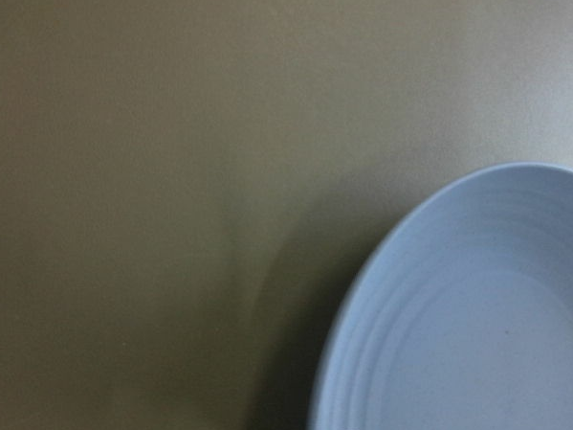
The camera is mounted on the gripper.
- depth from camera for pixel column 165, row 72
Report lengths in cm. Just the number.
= 16.5
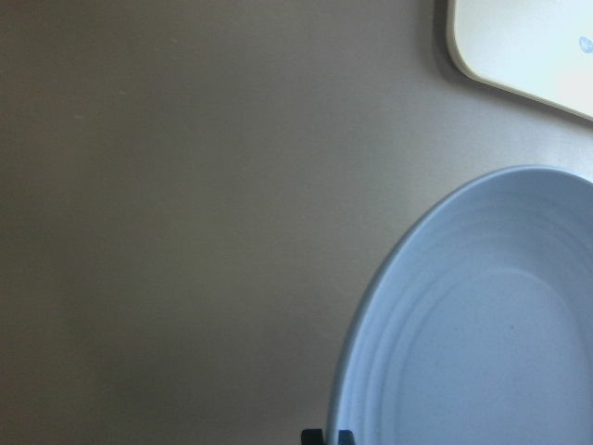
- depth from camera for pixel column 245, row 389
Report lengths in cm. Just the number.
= 26.1
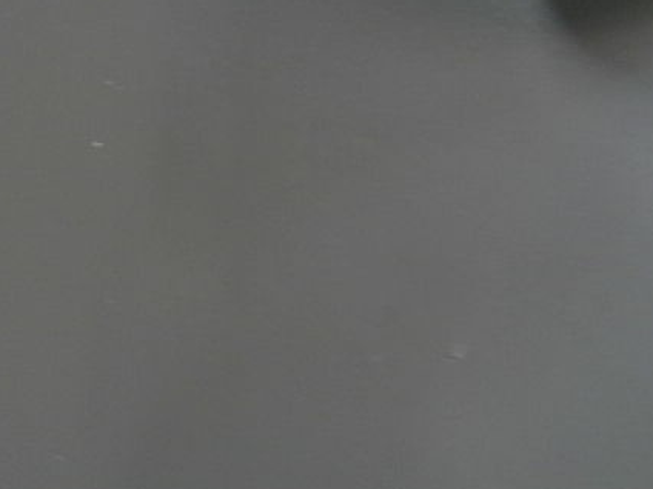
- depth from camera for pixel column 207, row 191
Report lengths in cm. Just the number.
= 32.6
